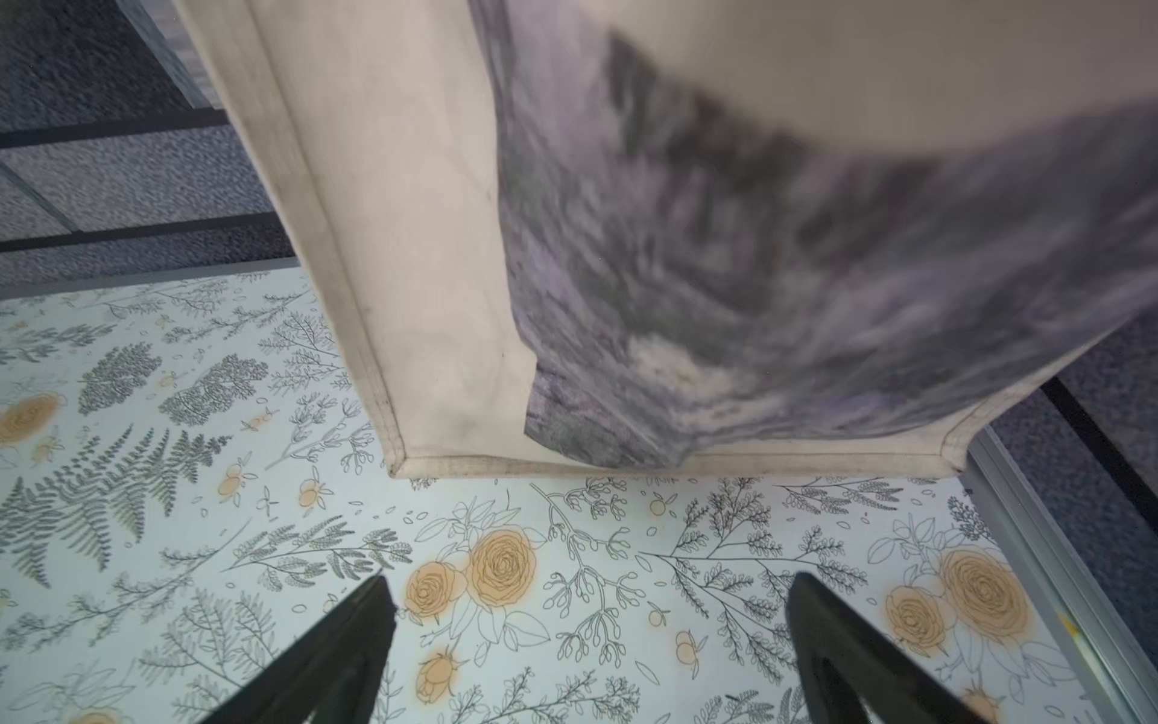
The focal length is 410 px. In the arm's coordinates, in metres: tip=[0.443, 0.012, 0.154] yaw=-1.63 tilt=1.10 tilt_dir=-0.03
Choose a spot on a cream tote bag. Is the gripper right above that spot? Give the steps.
Cream tote bag: pixel (426, 250)
Where the gripper would land: (602, 645)
Gap right in the picture ≈ -0.063 m
Gap up in the picture ≈ 0.109 m
Picture right, in the arm's axes = (cos(yaw), sin(yaw)) = (cos(-1.63), sin(-1.63)) = (-0.059, -0.998)
Picture up, in the arm's axes = (-sin(yaw), cos(yaw)) = (0.998, -0.059)
Move = gap right * picture right + gap up * picture up = -0.063 * (-0.059, -0.998) + 0.109 * (0.998, -0.059) = (0.112, 0.056) m
Target = tip + move = (0.443, 0.012) + (0.112, 0.056) = (0.555, 0.068) m
Distance to move = sqrt(0.112^2 + 0.056^2) = 0.125 m
Lined up (within 0.02 m)? 0.125 >= 0.02, so no
